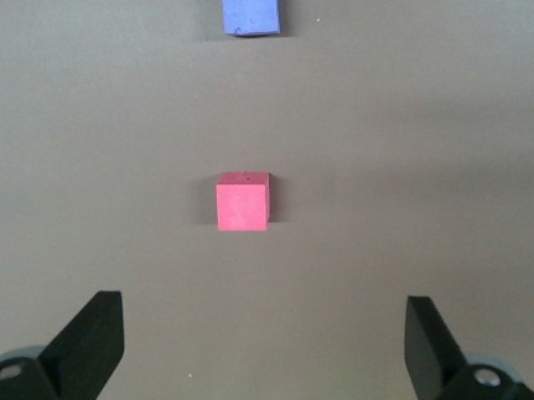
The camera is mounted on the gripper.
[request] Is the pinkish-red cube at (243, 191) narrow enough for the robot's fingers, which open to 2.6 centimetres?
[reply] no
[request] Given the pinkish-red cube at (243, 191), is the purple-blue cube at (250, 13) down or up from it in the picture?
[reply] up
